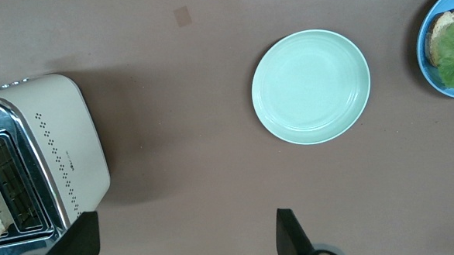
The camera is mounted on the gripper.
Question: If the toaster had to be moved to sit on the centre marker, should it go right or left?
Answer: right

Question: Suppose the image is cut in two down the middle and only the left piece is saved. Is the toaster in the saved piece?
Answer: yes

